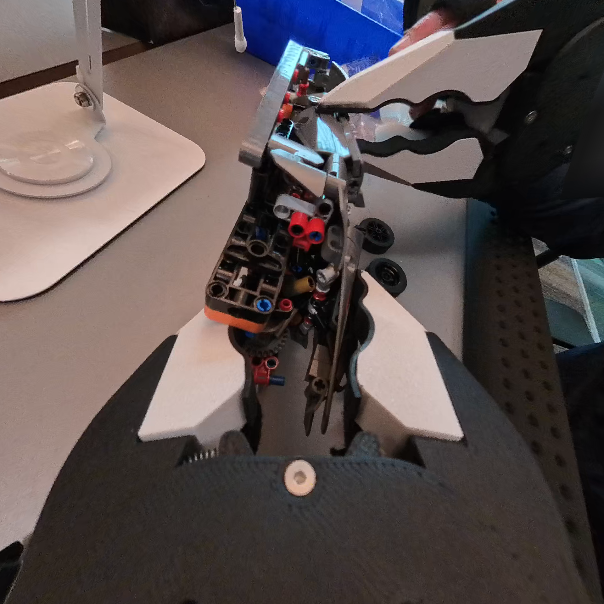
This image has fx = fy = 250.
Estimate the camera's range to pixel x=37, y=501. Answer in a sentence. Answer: I'd estimate 5.0 inches.
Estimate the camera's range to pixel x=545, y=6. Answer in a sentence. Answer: I'd estimate 4.3 inches.
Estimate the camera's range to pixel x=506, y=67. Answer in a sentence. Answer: I'd estimate 4.8 inches.
